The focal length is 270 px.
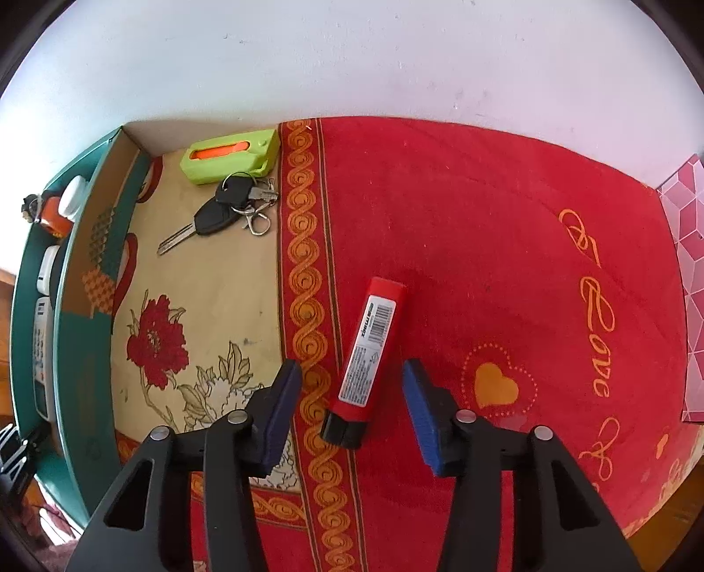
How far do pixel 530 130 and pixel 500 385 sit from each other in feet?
0.63

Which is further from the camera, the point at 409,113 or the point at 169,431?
the point at 409,113

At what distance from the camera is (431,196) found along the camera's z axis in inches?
5.80

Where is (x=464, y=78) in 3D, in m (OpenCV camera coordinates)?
(0.075, -0.145, 0.126)

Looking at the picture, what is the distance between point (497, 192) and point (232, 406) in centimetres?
20.1

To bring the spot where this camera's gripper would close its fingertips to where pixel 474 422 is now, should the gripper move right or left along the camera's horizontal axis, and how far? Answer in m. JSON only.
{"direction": "right", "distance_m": 0.038}

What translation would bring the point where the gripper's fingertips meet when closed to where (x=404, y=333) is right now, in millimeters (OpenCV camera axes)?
(25, -18, 2)

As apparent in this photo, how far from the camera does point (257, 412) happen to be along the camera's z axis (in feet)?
0.26

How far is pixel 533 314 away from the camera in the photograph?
127 millimetres

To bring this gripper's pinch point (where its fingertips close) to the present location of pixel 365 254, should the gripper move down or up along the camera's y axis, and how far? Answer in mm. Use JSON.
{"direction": "up", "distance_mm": 59}

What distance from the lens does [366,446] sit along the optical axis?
0.394 ft

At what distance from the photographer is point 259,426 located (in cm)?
7.3

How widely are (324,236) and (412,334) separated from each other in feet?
0.23

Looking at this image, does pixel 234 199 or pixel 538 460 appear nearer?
pixel 538 460

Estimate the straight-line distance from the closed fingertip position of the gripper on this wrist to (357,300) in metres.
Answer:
0.04

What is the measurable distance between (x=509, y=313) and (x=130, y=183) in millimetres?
291

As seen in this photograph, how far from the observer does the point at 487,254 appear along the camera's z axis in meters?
0.14

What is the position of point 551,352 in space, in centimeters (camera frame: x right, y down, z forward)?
(11.4, 3.2, 12.2)

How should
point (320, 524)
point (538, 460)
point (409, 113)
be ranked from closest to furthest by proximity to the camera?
point (538, 460), point (320, 524), point (409, 113)

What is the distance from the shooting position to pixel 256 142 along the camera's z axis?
0.15 m

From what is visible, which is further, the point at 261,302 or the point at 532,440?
the point at 261,302

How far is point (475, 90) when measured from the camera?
0.434ft

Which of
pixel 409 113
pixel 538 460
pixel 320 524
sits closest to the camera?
pixel 538 460

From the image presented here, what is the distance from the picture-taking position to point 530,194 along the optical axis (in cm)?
14.4

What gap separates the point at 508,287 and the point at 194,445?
0.523 ft

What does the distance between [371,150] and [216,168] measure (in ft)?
0.34

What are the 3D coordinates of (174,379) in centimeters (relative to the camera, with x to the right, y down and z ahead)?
(-10.8, 5.0, 13.4)
